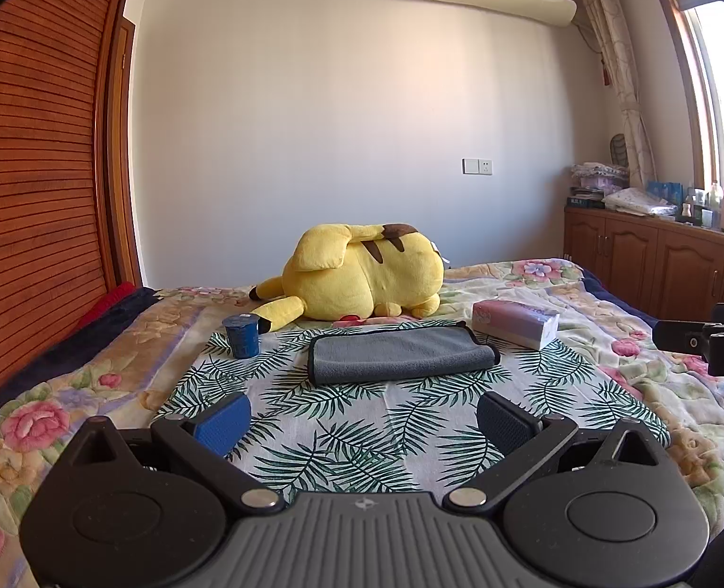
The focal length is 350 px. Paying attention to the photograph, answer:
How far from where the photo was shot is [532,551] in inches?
1.59

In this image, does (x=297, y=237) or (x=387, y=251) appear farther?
(x=297, y=237)

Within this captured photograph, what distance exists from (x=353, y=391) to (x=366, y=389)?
1.9cm

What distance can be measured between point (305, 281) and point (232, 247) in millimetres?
1216

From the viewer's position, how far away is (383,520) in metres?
0.053

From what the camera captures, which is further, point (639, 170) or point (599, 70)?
point (599, 70)

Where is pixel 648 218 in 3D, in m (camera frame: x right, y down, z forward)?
(1.288, -0.363, 1.172)

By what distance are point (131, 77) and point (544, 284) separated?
235.3cm

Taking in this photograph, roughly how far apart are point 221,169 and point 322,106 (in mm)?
627

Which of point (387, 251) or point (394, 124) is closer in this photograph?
point (387, 251)

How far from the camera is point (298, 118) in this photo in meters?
1.660

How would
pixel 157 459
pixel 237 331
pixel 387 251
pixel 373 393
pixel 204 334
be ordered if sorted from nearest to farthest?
pixel 157 459 < pixel 373 393 < pixel 237 331 < pixel 204 334 < pixel 387 251

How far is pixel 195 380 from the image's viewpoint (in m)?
0.513

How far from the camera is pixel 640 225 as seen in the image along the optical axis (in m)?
1.222

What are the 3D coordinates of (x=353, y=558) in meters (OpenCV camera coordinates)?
(-0.002, 0.041, 0.043)

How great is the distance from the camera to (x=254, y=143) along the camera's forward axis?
167.8 centimetres

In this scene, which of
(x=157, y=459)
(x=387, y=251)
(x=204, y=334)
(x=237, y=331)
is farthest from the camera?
(x=387, y=251)

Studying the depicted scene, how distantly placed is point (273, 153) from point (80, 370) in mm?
1508

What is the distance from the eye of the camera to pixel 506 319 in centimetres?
61.5

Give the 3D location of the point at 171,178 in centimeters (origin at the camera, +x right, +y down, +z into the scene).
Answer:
(-106.0, -65.5, 168.4)

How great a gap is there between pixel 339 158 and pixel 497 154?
879 mm

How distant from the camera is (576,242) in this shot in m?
1.773

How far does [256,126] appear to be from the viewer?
165.3cm
